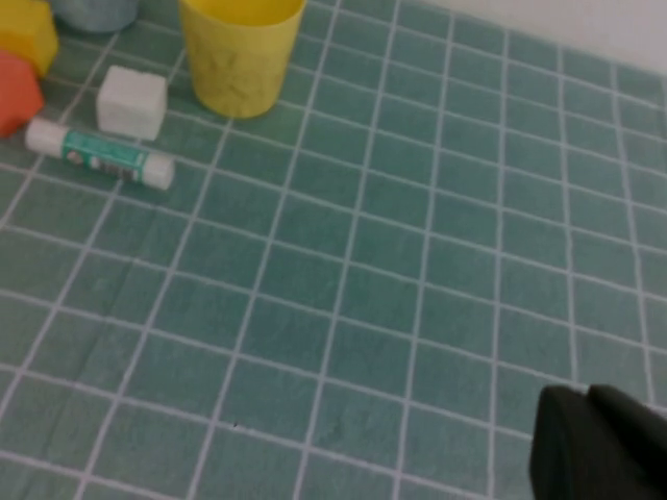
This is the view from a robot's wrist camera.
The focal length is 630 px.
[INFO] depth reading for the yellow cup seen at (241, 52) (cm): 38.2
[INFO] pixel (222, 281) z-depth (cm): 37.1
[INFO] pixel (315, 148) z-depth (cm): 44.8
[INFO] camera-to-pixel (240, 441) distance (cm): 32.3
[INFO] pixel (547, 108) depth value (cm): 53.1
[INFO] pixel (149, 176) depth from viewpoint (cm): 38.6
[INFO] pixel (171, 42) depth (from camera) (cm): 47.6
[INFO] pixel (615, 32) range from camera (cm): 57.2
